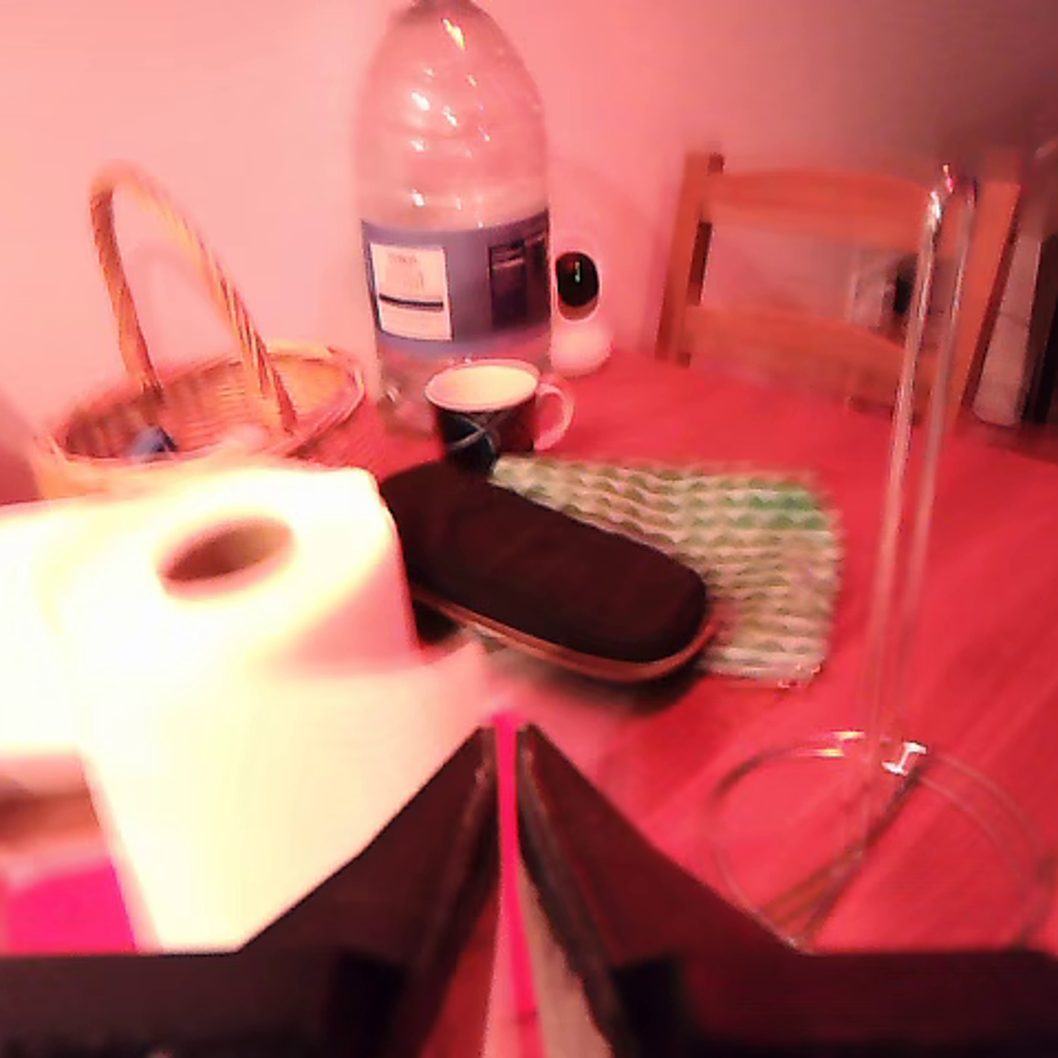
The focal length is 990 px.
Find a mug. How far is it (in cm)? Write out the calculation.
Location: (483, 402)
Edge pixels: (437, 429), (561, 388)
Size in pixels = sqrt((561 - 437)^2 + (429 - 388)^2) = 131 px
Actual size ≈ 10.3 cm
Depth = focal length * actual size / size in pixels = 990 * 10.3 / 131 = 77.8 cm
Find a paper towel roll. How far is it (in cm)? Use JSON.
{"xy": [267, 710], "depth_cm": 22.2}
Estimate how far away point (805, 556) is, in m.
0.586
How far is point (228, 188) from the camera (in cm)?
75.8
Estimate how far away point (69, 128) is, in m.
0.672
